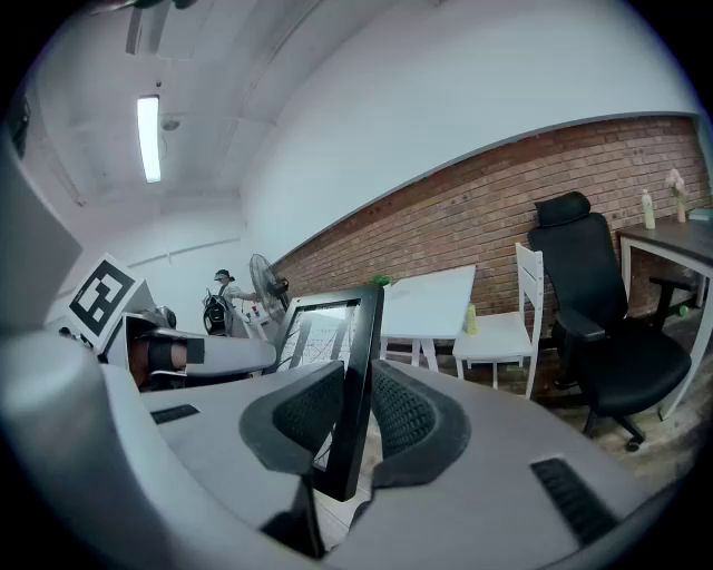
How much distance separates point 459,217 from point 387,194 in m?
0.543

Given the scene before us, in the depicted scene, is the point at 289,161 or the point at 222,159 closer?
the point at 289,161

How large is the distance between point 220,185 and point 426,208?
3.529 meters

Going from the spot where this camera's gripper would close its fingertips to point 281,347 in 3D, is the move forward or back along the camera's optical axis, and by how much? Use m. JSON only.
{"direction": "forward", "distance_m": 0.037}

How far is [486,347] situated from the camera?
692 mm

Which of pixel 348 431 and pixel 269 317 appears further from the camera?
pixel 269 317

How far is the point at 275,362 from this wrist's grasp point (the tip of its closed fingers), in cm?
7.3

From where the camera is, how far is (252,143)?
178.8cm

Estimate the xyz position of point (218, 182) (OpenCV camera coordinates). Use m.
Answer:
(-2.491, -1.794, 2.274)

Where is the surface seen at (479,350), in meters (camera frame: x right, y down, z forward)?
(0.613, 0.345, 0.702)

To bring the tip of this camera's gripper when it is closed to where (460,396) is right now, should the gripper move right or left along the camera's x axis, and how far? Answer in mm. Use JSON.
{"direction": "right", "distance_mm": 52}

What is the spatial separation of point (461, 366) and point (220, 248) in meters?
3.667

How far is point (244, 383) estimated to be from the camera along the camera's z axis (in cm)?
6.7

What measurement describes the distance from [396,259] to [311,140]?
1461mm

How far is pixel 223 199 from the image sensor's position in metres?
2.606

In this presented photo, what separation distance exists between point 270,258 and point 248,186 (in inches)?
55.21

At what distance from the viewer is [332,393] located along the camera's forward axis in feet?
0.307

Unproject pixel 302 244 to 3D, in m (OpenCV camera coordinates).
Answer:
(-0.670, -0.455, 1.991)

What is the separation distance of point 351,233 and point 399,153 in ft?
2.709

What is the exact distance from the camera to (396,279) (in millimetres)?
1455

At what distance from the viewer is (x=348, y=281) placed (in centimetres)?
183.1

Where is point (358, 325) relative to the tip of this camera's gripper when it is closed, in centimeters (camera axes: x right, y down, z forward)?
(0.8, -1.9, 2.0)

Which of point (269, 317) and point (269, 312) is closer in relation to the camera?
point (269, 312)

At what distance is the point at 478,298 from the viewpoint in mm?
1066

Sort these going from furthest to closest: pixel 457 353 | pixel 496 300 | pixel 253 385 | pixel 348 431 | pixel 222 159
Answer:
pixel 222 159, pixel 496 300, pixel 457 353, pixel 348 431, pixel 253 385

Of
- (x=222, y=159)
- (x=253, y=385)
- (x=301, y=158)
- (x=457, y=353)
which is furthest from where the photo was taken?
(x=222, y=159)

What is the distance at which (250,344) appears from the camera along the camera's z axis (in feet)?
0.377
